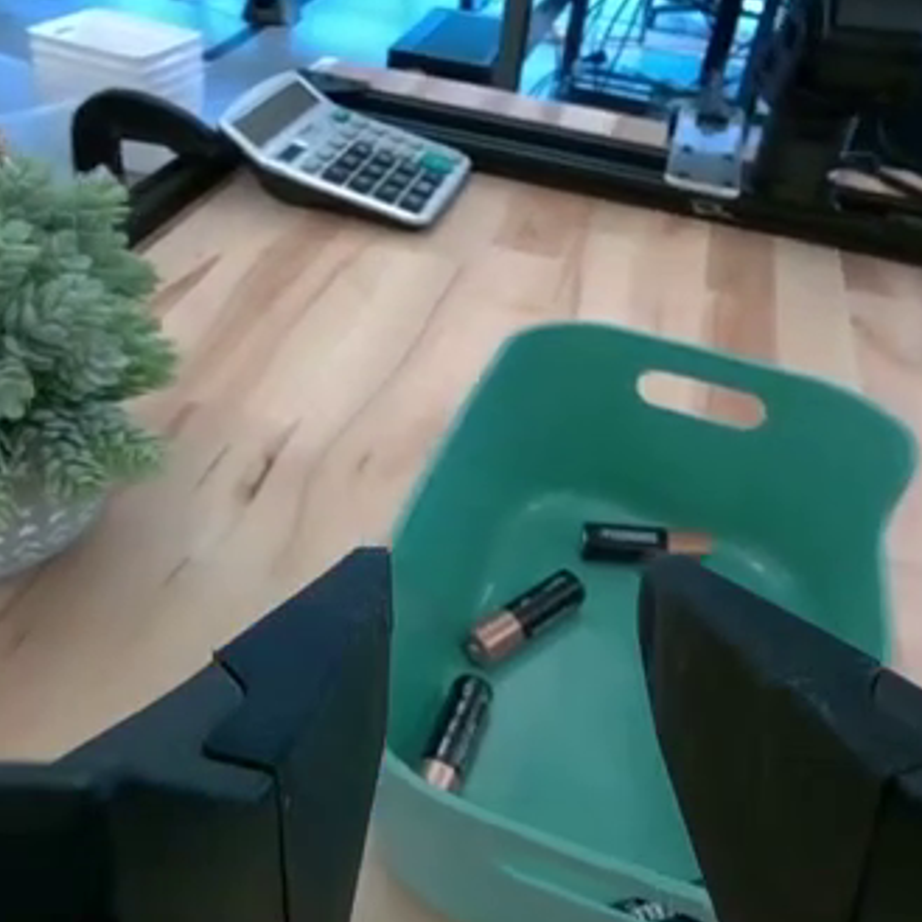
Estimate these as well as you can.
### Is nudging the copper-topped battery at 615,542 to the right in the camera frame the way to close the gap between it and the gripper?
no

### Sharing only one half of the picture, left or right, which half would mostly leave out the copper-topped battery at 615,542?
left

